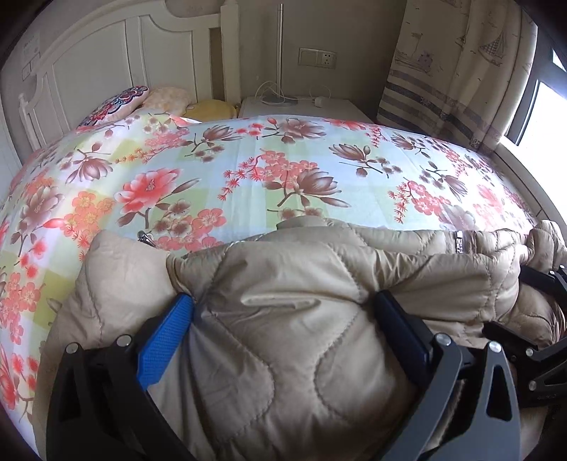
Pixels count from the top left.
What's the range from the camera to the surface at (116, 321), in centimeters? 8.3
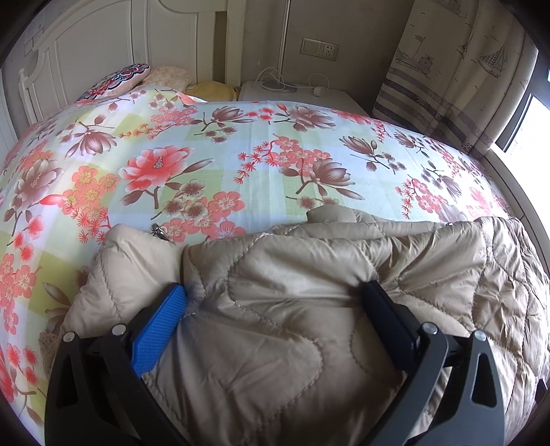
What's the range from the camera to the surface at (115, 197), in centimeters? 17.0
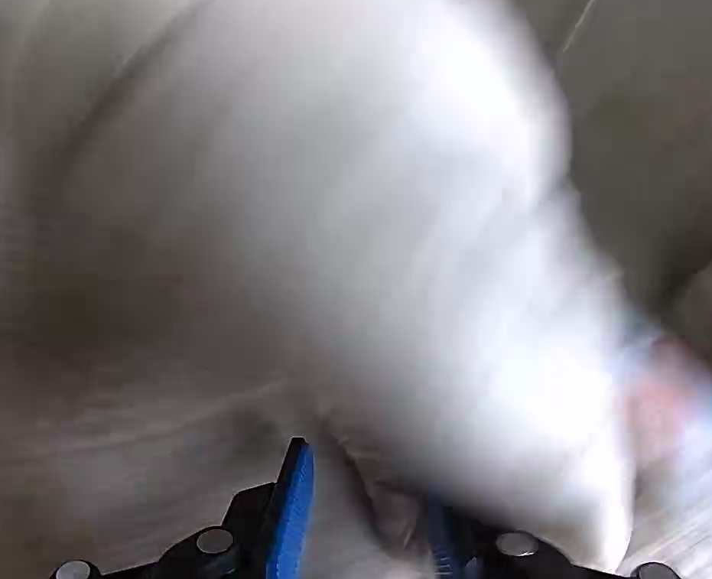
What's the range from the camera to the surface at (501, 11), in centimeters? 86.4
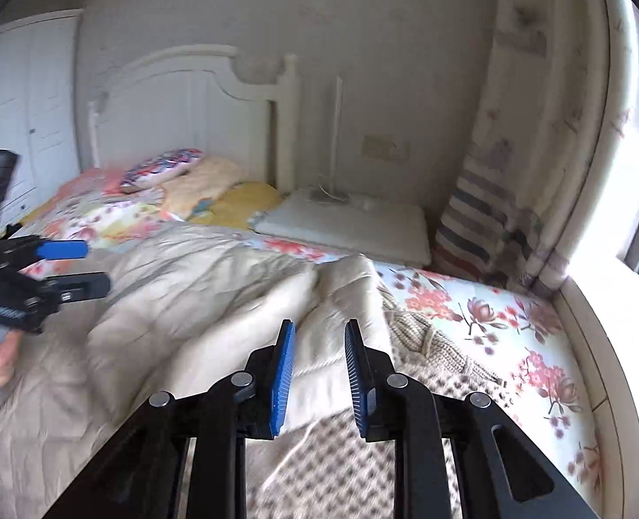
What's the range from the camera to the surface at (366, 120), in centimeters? 92.5
